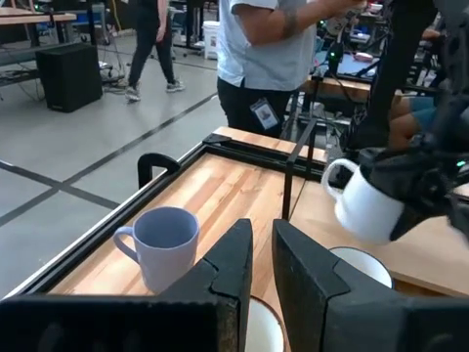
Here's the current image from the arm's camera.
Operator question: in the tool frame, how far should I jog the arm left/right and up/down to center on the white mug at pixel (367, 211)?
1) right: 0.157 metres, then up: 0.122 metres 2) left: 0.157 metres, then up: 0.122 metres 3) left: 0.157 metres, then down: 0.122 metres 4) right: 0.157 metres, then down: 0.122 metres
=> 4
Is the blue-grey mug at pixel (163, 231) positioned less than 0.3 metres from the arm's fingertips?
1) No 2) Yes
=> 1
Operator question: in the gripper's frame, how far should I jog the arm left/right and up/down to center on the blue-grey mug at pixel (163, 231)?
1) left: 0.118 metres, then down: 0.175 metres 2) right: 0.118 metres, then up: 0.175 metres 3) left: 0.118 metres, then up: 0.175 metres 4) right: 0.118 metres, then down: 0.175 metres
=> 1
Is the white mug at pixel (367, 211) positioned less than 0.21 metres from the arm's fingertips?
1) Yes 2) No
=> 2
